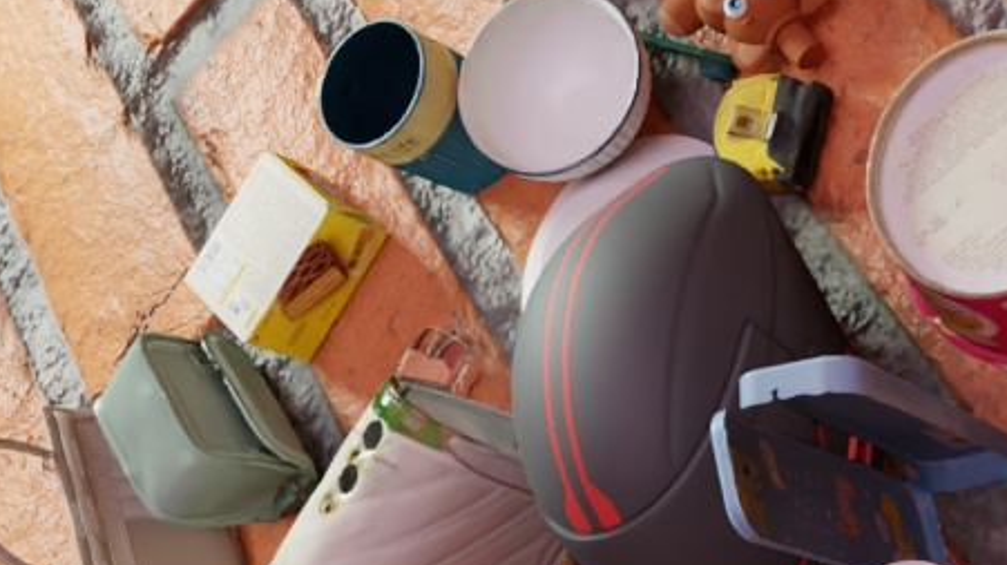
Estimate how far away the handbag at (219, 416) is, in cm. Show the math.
Edges: (144, 333), (253, 524)
Real size ≈ 14.0 cm
Apparent size = √((253 − 144)² + (524 − 333)²) = 220 px
Focal length ≈ 2050 px
Distance = focal length × real size / apparent size = 2050 × 14.0 / 220 = 130.5 cm
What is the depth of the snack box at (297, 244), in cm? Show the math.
Edges: (332, 188), (235, 336)
Real size ≈ 11.5 cm
Apparent size = √((332 − 235)² + (336 − 188)²) = 177 px
Distance = focal length × real size / apparent size = 2050 × 11.5 / 177 = 133.2 cm
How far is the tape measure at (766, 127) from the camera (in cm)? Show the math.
Edges: (712, 129), (826, 129)
Real size ≈ 6.4 cm
Apparent size = 826 − 712 = 114 px
Distance = focal length × real size / apparent size = 2050 × 6.4 / 114 = 115.1 cm
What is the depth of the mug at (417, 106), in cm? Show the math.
Edges: (318, 89), (505, 173)
Real size ≈ 12.7 cm
Apparent size = √((505 − 318)² + (173 − 89)²) = 205 px
Distance = focal length × real size / apparent size = 2050 × 12.7 / 205 = 127.0 cm
